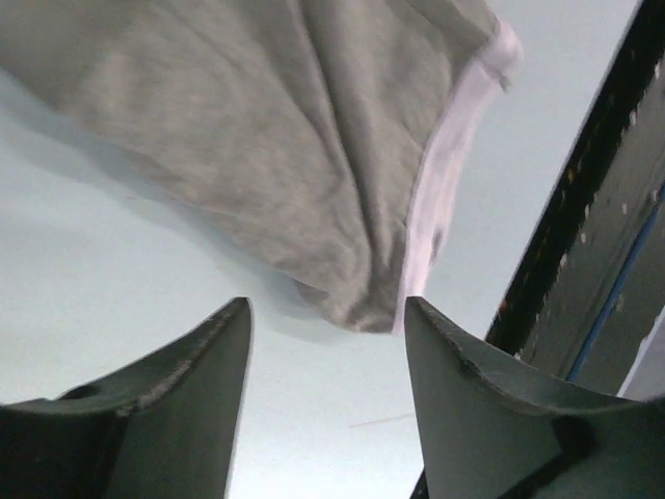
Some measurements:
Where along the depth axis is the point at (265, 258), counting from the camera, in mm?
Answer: 226 mm
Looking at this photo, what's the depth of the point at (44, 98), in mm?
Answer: 169 mm
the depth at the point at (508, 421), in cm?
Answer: 6.2 cm
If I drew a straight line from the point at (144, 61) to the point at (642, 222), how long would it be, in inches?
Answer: 13.2 in
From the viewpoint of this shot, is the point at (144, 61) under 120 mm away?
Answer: no
